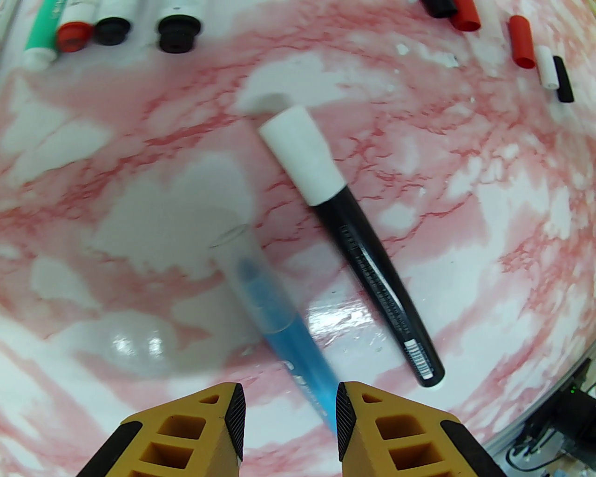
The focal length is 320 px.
As viewed by the camera, the gripper fingers sit, relative to the black cap seen at (179, 30), on the right.
Looking at the gripper, you'd find the red cap seen at (73, 35) off to the left in this shot.
For the white cap seen at (292, 136) versus the red cap seen at (73, 35) in the camera frame, the vertical direction is down.
